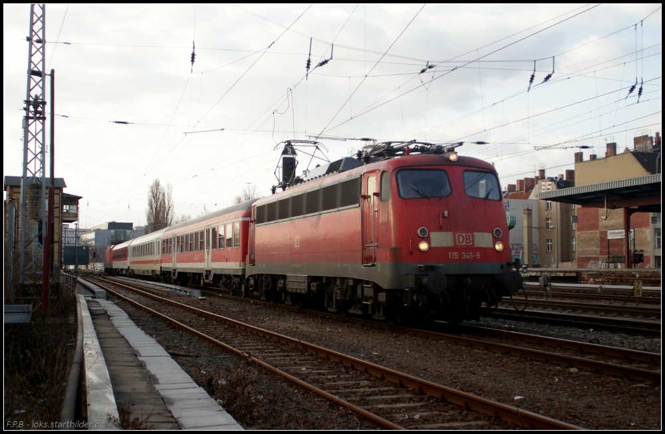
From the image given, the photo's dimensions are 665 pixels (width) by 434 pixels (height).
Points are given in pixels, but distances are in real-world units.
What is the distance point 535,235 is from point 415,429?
6556cm

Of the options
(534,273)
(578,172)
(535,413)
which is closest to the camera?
(535,413)

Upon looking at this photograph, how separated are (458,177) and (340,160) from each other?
3477 mm

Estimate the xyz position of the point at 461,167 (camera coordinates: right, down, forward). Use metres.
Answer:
(2.62, -1.00, 11.50)

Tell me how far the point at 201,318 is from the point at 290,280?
2690 mm

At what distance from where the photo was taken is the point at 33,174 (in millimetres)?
23078

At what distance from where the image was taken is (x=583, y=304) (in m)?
16.6

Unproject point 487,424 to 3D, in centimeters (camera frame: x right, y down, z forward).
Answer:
(157, 209, 573)

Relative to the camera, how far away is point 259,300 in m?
20.6

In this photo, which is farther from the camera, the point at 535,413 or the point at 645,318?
the point at 645,318

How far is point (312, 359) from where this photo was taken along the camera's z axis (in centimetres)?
923

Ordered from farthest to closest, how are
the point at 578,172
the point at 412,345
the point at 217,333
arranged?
the point at 578,172 → the point at 217,333 → the point at 412,345

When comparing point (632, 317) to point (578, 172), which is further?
point (578, 172)

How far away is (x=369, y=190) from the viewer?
38.8 ft

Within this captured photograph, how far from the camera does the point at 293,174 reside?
1838cm

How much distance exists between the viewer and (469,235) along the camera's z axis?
1111cm

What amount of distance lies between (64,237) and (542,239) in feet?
175

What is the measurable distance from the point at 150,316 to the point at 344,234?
760 cm

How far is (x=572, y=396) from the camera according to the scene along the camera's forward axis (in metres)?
6.70

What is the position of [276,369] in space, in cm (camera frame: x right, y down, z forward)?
(-80, 218, 812)

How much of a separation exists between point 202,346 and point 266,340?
1.26m

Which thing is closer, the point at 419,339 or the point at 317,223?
the point at 419,339

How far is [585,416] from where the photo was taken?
19.3ft
